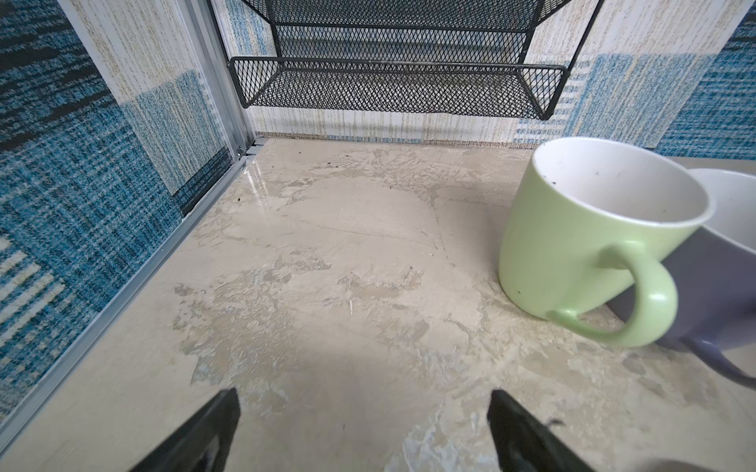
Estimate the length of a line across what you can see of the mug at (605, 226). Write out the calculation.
Actual span ≈ 11.5 cm
Opposite edges: (568, 328), (635, 146)
Span in the image = √((635 − 568)² + (328 − 146)²) = 194 px
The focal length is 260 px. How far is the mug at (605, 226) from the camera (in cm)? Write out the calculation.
Distance from the camera = focal length × actual span ÷ span in the image = 260 × 11.5 ÷ 194 = 15.4 cm
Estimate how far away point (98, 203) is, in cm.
26.3
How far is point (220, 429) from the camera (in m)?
0.083
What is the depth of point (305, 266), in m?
0.242
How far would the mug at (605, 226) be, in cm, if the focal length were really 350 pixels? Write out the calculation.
Distance from the camera = focal length × actual span ÷ span in the image = 350 × 11.5 ÷ 194 = 20.7 cm
